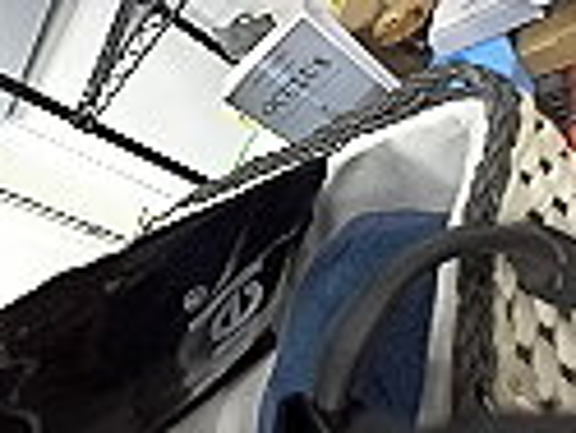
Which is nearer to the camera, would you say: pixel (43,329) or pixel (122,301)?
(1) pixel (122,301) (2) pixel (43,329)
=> 2
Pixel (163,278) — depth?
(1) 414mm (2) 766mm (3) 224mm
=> 3
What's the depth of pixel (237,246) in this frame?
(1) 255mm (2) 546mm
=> 1
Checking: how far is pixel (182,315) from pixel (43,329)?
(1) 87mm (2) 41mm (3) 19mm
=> 1
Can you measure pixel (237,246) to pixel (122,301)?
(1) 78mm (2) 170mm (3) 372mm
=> 1
